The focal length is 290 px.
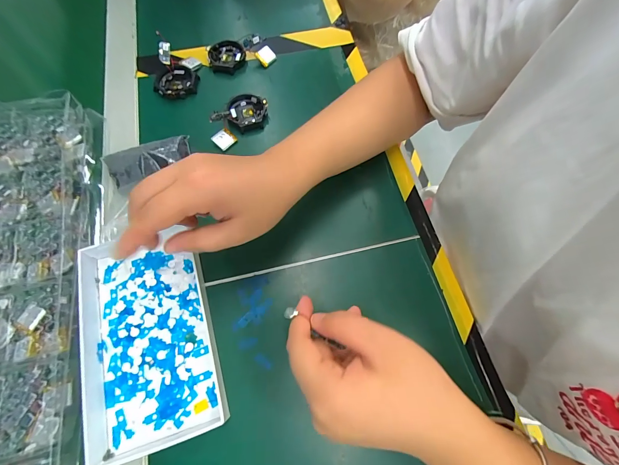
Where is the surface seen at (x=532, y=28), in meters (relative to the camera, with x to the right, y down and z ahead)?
(0.134, -0.123, 0.173)

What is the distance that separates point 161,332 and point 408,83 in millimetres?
334

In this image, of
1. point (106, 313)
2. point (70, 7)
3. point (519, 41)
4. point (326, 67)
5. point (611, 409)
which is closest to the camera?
point (611, 409)

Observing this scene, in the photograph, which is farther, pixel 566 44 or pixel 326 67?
pixel 326 67

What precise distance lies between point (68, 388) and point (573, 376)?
0.38 m

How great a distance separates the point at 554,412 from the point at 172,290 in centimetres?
32.3

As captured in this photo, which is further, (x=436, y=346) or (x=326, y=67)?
(x=326, y=67)

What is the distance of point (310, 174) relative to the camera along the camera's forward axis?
24.1cm

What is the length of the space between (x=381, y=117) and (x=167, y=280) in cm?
26.1

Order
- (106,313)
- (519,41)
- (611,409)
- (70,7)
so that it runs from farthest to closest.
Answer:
1. (70,7)
2. (106,313)
3. (519,41)
4. (611,409)

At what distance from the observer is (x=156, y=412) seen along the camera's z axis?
0.782 feet

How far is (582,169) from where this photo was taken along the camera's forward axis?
165mm

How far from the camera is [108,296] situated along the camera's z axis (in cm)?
27.1

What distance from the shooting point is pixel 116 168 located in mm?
309

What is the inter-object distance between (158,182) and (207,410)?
7.42 inches

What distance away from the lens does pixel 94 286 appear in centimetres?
27.0

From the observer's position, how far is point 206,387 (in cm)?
24.7

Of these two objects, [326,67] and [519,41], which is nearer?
[519,41]

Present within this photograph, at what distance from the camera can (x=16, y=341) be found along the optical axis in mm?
255

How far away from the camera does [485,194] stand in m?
0.22

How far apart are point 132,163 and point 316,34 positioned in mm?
304

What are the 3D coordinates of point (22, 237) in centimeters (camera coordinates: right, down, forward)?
(-28.4, 0.5, 28.6)

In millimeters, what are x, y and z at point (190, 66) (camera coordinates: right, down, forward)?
(-155, -216, 376)
